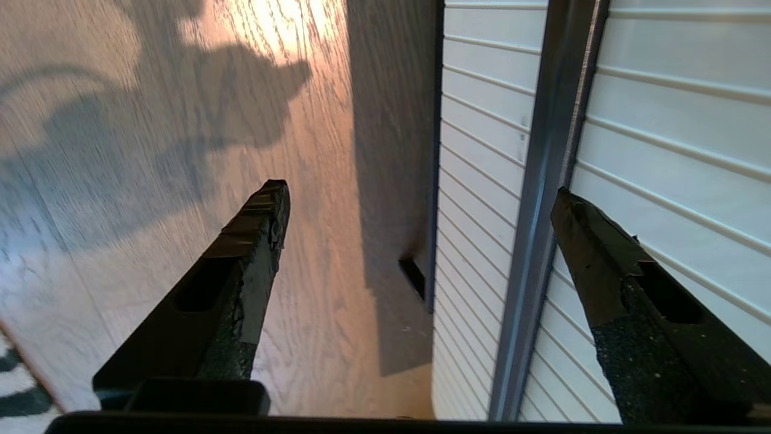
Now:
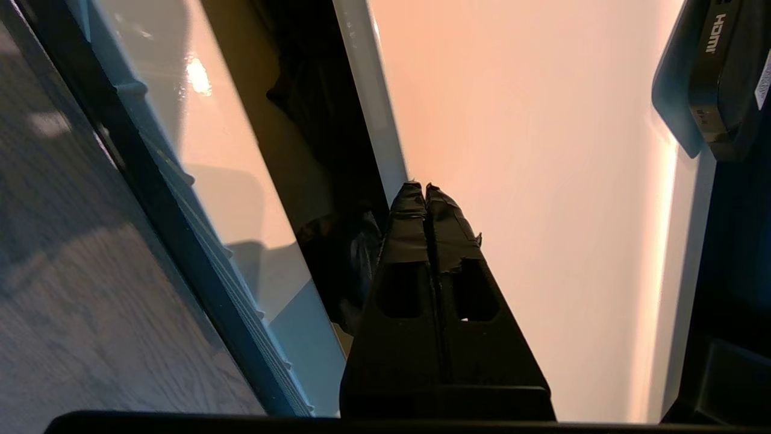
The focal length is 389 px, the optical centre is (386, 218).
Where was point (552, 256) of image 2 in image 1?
out of view
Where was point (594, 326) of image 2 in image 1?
out of view
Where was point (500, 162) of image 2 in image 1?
out of view
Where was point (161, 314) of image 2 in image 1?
[310, 254]
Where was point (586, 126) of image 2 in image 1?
out of view
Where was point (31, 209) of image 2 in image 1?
[243, 114]
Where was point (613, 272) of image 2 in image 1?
out of view
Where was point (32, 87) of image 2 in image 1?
out of view
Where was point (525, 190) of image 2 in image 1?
out of view
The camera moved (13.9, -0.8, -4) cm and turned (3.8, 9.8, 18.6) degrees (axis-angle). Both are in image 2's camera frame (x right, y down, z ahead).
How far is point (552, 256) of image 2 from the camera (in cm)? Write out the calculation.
Match in image 1: out of view, so can't triangulate
Depth: about 21.1 cm
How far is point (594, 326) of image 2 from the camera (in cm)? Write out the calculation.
Match in image 1: out of view, so can't triangulate
Depth: about 26.3 cm
